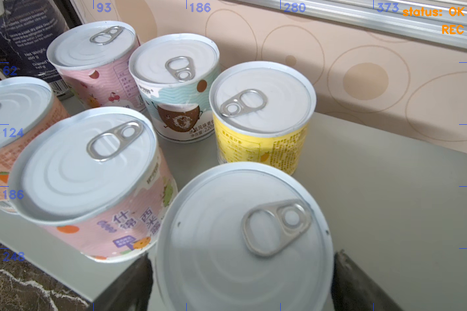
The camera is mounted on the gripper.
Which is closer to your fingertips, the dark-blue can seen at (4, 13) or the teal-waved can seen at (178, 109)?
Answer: The teal-waved can.
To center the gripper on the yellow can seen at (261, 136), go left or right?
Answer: Right.
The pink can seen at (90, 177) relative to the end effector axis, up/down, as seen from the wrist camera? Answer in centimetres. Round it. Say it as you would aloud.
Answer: Up: two centimetres.
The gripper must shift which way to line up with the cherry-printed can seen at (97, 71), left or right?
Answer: Left.
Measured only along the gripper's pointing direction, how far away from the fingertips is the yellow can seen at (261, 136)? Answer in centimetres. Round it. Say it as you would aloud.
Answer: Six centimetres.
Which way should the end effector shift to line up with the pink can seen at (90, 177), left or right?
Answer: Left.
